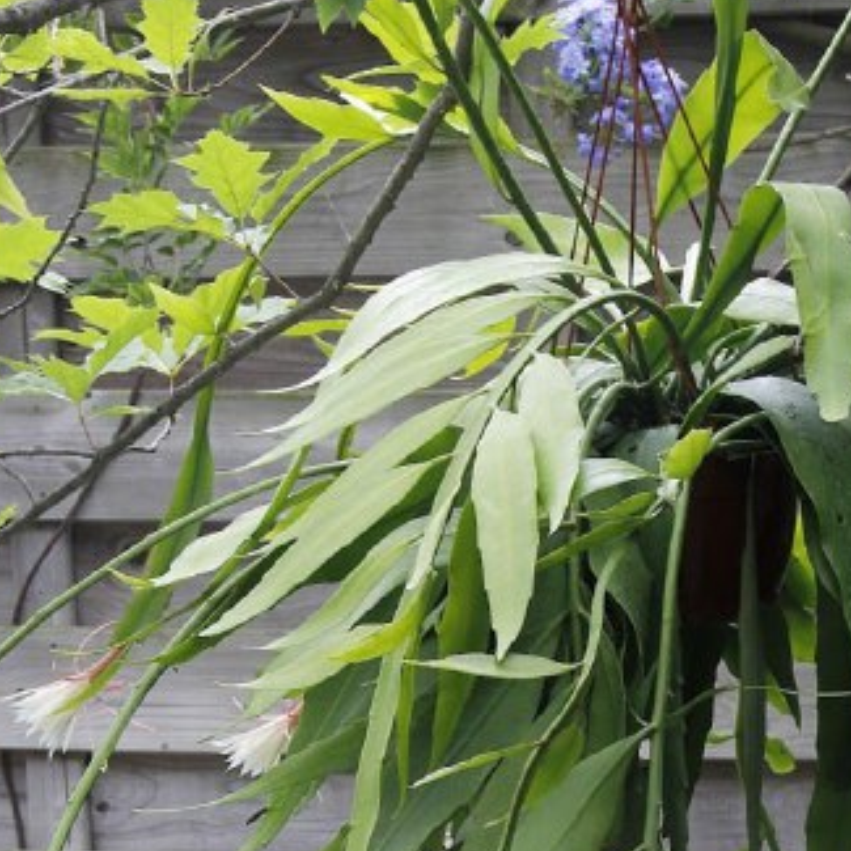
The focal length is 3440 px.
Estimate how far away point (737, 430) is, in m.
2.51
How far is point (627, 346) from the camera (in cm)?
258.2
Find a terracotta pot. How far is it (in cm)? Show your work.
Position in the image: (726, 532)
Endpoints: (705, 624), (763, 446)
Size in the image = sqrt((763 - 705)**2 + (624 - 446)**2) = 187 px
Real size ~ 13.9 cm
Depth = focal length * real size / size in the image = 3440 * 13.9 / 187 = 255.7 cm
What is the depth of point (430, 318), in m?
2.39
